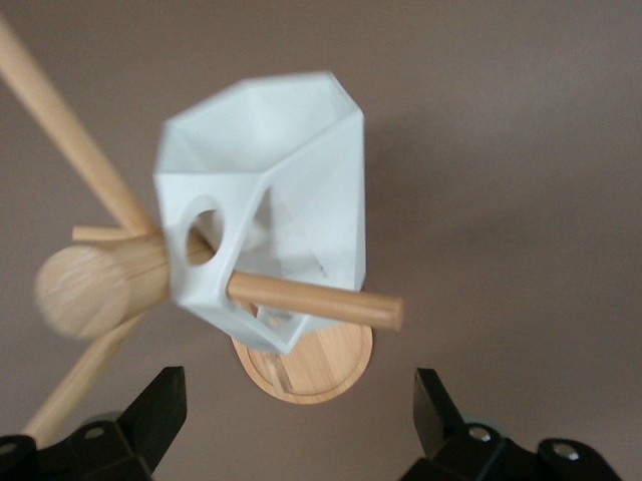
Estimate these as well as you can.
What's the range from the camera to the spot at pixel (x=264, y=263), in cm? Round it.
Its depth is about 14 cm.
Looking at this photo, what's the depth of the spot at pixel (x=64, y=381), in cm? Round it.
It's about 15 cm away.
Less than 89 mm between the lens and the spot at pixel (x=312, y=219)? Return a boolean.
false
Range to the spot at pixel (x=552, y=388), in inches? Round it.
The depth is 16 in.
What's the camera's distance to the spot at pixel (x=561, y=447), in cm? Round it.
Depth: 10 cm.
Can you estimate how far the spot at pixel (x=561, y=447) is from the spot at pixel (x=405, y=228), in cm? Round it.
Somewhere around 29 cm.
